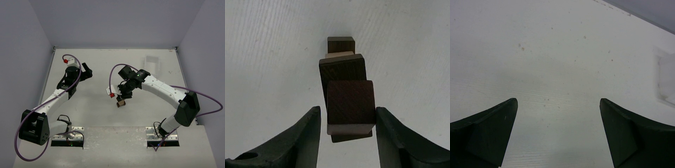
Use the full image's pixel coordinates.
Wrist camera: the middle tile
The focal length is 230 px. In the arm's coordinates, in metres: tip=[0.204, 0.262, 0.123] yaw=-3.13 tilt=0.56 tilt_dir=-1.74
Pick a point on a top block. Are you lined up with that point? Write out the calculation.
Top block: at (350, 102)
Going straight down, the gripper lands at: (349, 105)
Offset right in the image ≈ 0.000 m
Offset up in the image ≈ 0.005 m
Image right, in the arm's axes = (cos(yaw), sin(yaw)) = (cos(-3.13), sin(-3.13)) = (-1.000, -0.012)
Image up, in the arm's axes = (-sin(yaw), cos(yaw)) = (0.012, -1.000)
Move = offset right × image right + offset up × image up = 0.000 × (-1.000, -0.012) + 0.005 × (0.012, -1.000) = (0.000, -0.005) m
Goal = tip + move = (0.204, 0.262) + (0.000, -0.005) = (0.204, 0.257) m
Length of the move = √(0.000² + (-0.005)²) = 0.005 m
Lined up (within 0.02 m)? 0.005 < 0.02, so yes
